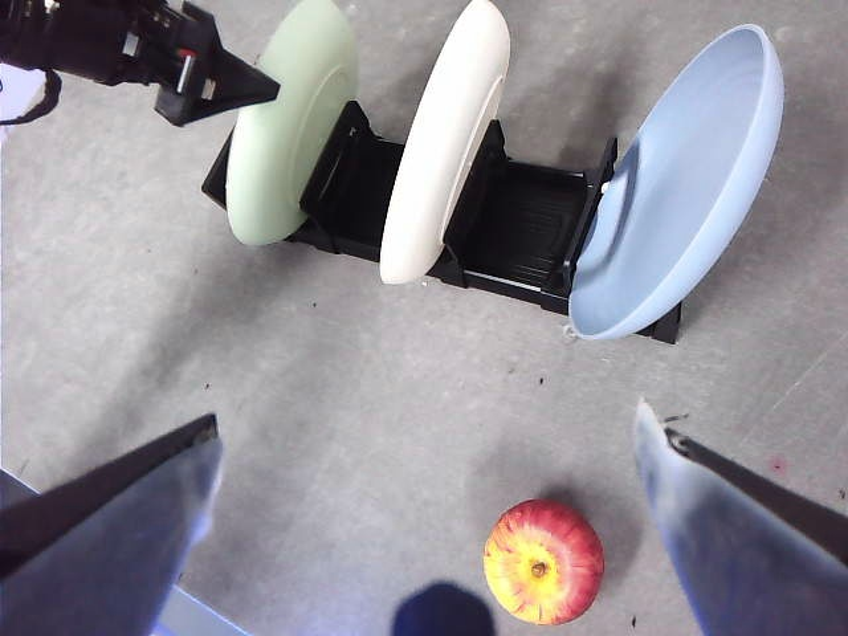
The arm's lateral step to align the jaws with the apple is 6.4 centimetres right.
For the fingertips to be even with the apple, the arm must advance 15.8 centimetres.
